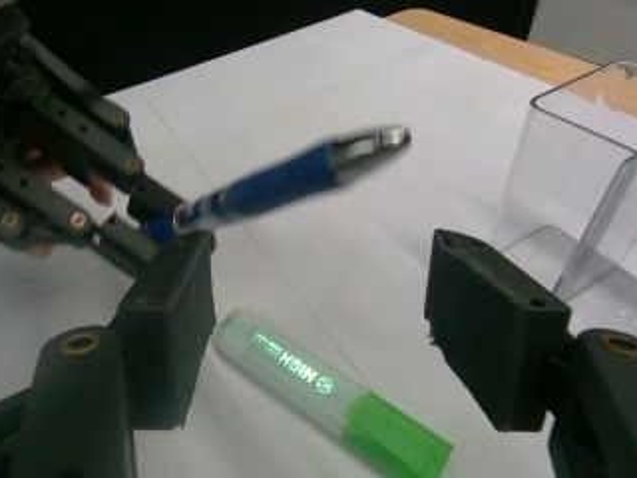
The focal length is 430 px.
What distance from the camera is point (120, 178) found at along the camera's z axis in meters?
0.173

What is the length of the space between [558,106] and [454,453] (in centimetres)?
15.5

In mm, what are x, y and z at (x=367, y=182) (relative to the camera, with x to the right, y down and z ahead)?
(34, -41, 313)

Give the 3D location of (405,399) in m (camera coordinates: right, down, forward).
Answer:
(0.039, 0.074, 0.203)

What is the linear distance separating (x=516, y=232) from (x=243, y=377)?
153mm

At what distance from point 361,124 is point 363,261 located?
0.503 ft

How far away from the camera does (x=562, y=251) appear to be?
0.667 ft

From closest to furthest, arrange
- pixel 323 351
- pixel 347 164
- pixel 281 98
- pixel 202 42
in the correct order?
1. pixel 347 164
2. pixel 323 351
3. pixel 281 98
4. pixel 202 42

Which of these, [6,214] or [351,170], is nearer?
[351,170]

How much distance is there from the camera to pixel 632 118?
0.680 feet

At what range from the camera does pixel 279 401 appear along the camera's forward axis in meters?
0.204

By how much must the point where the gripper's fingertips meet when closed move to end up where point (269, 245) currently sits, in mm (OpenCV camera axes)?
(-31, -2, 162)

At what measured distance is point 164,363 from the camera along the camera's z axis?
0.233 ft

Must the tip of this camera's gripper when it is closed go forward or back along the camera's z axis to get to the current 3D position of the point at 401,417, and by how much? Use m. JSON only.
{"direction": "forward", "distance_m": 0.070}

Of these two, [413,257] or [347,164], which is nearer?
[347,164]

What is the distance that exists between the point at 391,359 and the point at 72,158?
0.175 metres

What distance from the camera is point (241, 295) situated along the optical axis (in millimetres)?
249

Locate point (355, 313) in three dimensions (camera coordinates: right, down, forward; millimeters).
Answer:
(19, 40, 237)

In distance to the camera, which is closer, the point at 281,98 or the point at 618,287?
the point at 618,287

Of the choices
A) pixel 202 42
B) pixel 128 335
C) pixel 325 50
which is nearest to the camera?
pixel 128 335

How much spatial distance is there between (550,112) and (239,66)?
0.361m

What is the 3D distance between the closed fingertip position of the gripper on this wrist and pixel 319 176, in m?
0.025

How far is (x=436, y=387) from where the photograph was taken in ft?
0.675

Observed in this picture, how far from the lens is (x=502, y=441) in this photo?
18.8 cm

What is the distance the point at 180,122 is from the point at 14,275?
194 mm

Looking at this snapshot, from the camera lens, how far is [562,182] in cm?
18.7

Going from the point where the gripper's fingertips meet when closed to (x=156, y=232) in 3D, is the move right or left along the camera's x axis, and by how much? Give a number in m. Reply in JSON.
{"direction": "left", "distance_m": 0.063}
